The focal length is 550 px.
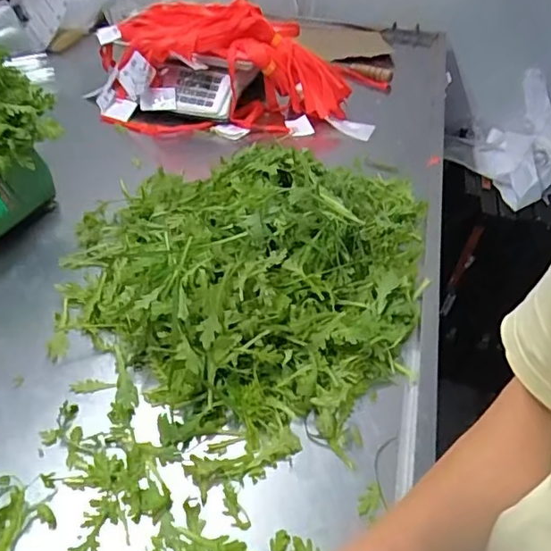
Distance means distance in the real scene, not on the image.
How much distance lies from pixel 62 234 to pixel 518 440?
60.7cm

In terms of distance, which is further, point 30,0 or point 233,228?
point 30,0

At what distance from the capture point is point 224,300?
1.778ft

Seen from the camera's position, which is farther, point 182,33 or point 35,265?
point 182,33

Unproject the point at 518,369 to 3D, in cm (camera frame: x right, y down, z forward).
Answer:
(15.4, 6.0, 34.7)

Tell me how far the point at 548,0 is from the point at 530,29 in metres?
0.086

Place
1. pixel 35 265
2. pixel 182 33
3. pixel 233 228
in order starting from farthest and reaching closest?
pixel 182 33
pixel 35 265
pixel 233 228

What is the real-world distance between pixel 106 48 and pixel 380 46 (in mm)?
637

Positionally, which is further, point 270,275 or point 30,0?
point 30,0

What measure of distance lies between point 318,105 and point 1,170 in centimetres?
55.0

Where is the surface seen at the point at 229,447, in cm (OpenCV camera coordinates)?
(-4.1, 15.2, 48.9)

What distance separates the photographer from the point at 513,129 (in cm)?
135.8

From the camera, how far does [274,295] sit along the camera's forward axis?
544mm

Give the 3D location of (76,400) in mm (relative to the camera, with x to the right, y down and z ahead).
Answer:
(-186, 117, 521)

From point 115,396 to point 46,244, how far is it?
0.290 meters

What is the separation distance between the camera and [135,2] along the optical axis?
4.114 feet

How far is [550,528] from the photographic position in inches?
8.55

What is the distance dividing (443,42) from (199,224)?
1.033 metres

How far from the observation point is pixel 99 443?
49.0cm

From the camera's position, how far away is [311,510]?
451 mm

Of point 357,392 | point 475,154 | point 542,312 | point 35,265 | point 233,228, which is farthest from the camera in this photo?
point 475,154

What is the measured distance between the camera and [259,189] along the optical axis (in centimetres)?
64.0

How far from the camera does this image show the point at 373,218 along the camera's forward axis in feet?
2.354
